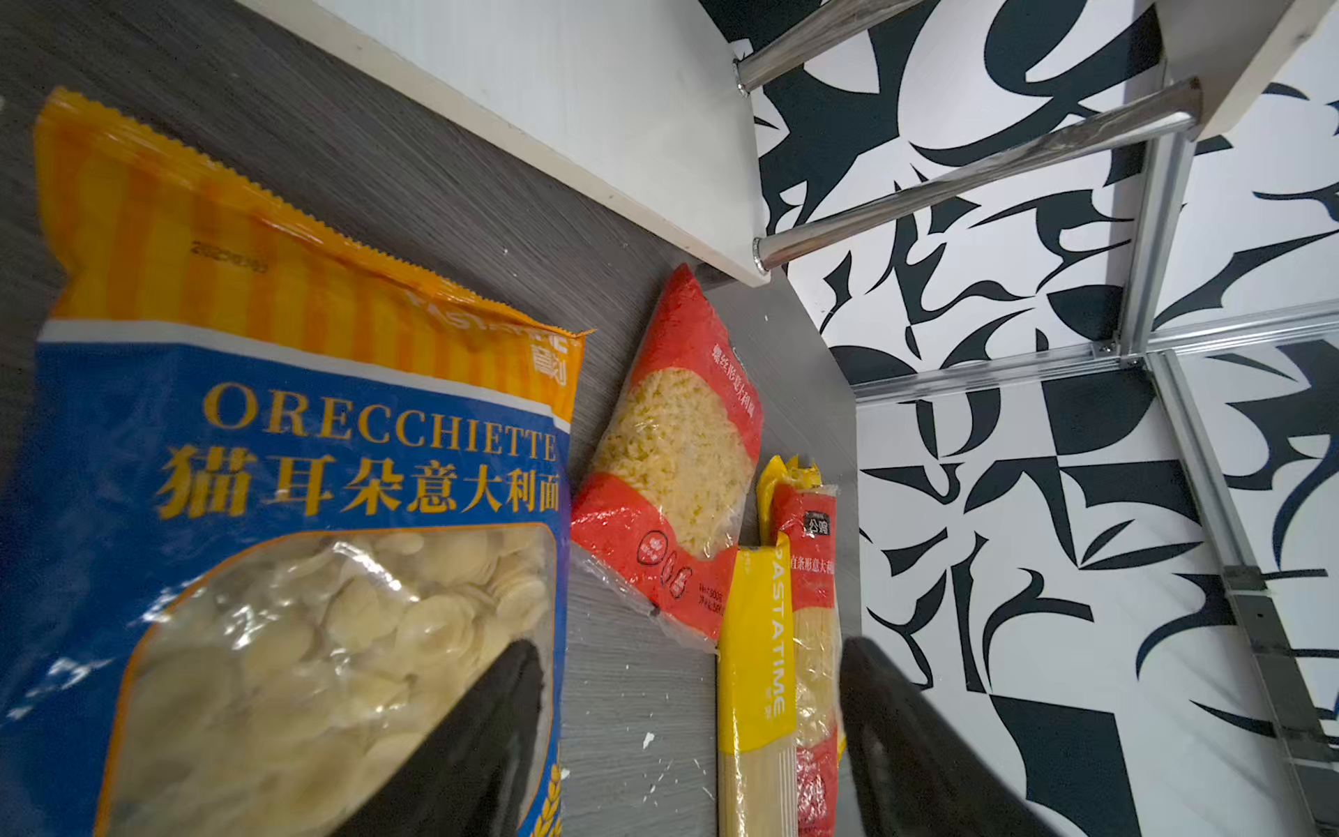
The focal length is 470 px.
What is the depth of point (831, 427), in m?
0.755
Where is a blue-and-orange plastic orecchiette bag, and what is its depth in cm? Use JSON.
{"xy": [286, 513], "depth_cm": 12.5}
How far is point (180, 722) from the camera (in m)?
0.105
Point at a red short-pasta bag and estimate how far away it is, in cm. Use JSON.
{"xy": [657, 510], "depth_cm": 28.6}
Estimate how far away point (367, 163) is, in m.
0.205
